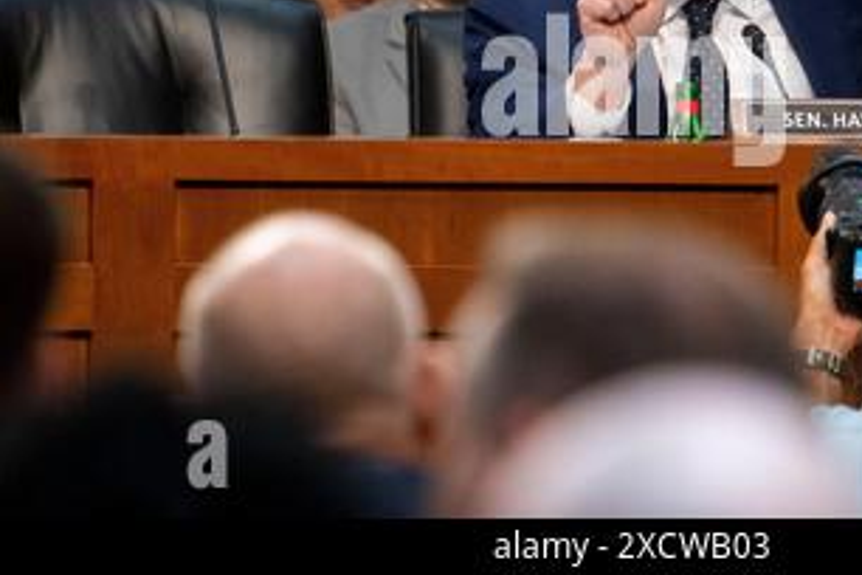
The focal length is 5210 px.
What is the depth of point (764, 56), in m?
7.604
